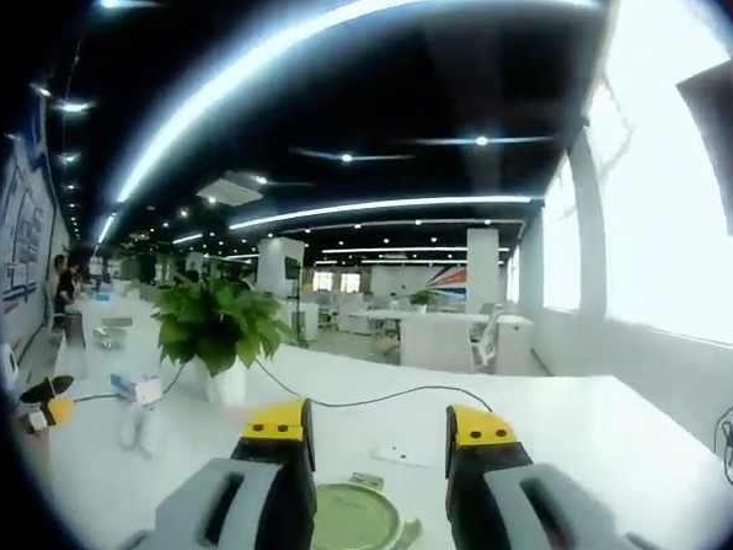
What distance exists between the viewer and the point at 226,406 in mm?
519

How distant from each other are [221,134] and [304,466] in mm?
3650

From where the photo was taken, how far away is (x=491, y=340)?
95.97 inches

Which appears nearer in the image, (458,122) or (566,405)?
(566,405)

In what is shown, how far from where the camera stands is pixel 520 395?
2.023 ft

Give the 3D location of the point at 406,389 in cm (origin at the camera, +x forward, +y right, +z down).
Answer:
(74.4, 11.9, 35.4)

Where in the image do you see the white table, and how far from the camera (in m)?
(573, 447), 0.300 m

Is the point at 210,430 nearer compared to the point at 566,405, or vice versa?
the point at 210,430

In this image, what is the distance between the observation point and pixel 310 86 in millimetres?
2054

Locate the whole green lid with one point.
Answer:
[356,524]

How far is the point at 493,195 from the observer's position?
12.144ft

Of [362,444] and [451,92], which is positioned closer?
[362,444]

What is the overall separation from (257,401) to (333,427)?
0.760ft

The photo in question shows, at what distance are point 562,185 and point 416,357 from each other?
2.827 m

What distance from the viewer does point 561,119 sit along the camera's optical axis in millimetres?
1837

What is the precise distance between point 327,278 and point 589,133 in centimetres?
463.8

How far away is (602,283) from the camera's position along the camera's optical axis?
1415 millimetres

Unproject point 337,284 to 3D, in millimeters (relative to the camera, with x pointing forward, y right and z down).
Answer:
(4901, -546, 185)

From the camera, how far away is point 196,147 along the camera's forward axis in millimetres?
2696
